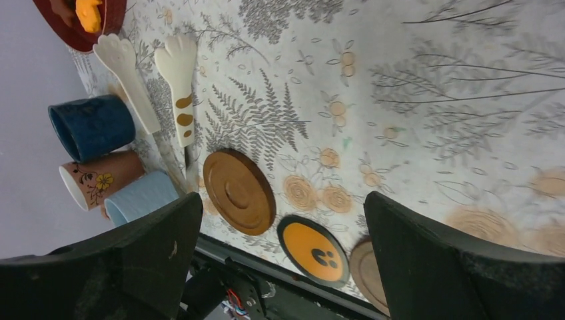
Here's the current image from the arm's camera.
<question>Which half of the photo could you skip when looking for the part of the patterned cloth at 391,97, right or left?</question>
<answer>left</answer>
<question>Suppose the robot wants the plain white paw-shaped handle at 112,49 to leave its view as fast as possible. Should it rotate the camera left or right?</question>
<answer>right</answer>
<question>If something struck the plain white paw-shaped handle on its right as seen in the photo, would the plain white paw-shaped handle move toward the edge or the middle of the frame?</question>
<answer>the edge</answer>
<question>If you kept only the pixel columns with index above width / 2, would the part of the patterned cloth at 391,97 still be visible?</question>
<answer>yes</answer>
